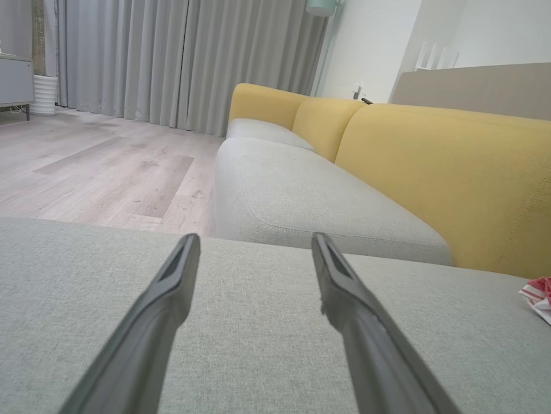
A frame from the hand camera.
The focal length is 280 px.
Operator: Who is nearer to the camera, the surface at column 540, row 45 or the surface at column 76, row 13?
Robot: the surface at column 540, row 45
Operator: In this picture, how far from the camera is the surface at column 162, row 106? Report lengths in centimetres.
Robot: 336.1 cm
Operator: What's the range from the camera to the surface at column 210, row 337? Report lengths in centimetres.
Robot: 22.5 cm
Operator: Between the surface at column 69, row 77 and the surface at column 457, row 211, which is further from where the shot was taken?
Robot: the surface at column 69, row 77
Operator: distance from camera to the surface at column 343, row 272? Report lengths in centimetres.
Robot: 8.8 cm
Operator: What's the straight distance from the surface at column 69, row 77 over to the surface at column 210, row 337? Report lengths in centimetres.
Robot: 402.4 cm
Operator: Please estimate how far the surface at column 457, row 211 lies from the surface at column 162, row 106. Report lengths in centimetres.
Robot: 341.1 cm
